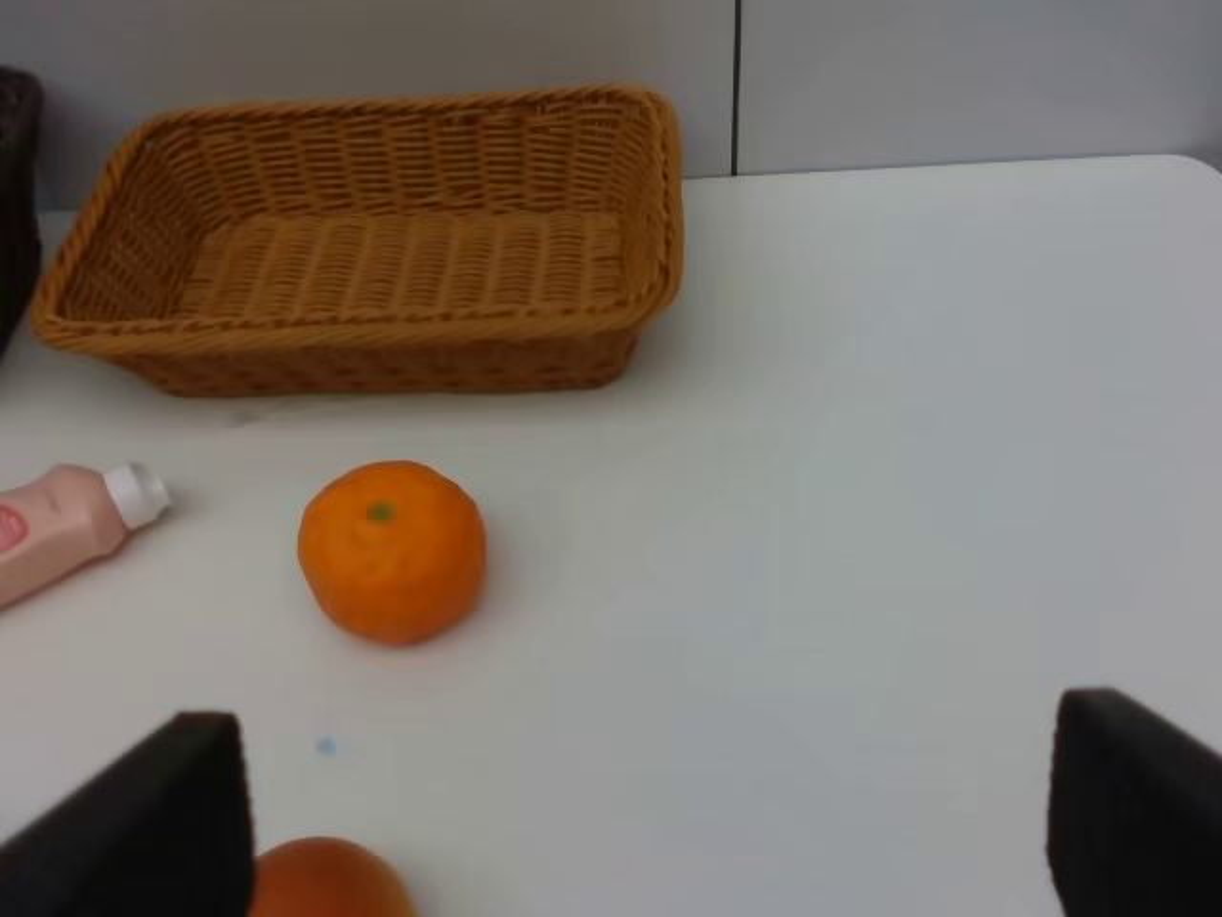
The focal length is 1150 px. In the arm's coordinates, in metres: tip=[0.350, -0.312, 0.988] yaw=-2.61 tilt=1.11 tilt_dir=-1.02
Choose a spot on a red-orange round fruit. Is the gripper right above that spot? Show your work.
Red-orange round fruit: pixel (323, 877)
Spot straight below the gripper: below the picture
Error right in the picture ≈ -0.096 m
Error up in the picture ≈ 0.077 m
Picture right, in the arm's axes = (cos(yaw), sin(yaw)) = (cos(-2.61), sin(-2.61)) = (-0.862, -0.507)
Picture up, in the arm's axes = (-sin(yaw), cos(yaw)) = (0.507, -0.862)
Move = error right * picture right + error up * picture up = -0.096 * (-0.862, -0.507) + 0.077 * (0.507, -0.862) = (0.122, -0.018) m
Goal = tip + move = (0.350, -0.312) + (0.122, -0.018) = (0.472, -0.330) m
Length of the move = sqrt(0.122^2 + (-0.018)^2) = 0.123 m
Lined up (within 0.02 m)? 0.123 >= 0.02, so no
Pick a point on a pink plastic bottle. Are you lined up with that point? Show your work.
Pink plastic bottle: pixel (50, 537)
Spot straight below the gripper: below the picture
Error right in the picture ≈ -0.239 m
Error up in the picture ≈ 0.233 m
Picture right, in the arm's axes = (cos(yaw), sin(yaw)) = (cos(-2.61), sin(-2.61)) = (-0.862, -0.507)
Picture up, in the arm's axes = (-sin(yaw), cos(yaw)) = (0.507, -0.862)
Move = error right * picture right + error up * picture up = -0.239 * (-0.862, -0.507) + 0.233 * (0.507, -0.862) = (0.324, -0.080) m
Goal = tip + move = (0.350, -0.312) + (0.324, -0.080) = (0.674, -0.392) m
Length of the move = sqrt(0.324^2 + (-0.080)^2) = 0.334 m
Lined up (within 0.02 m)? 0.334 >= 0.02, so no
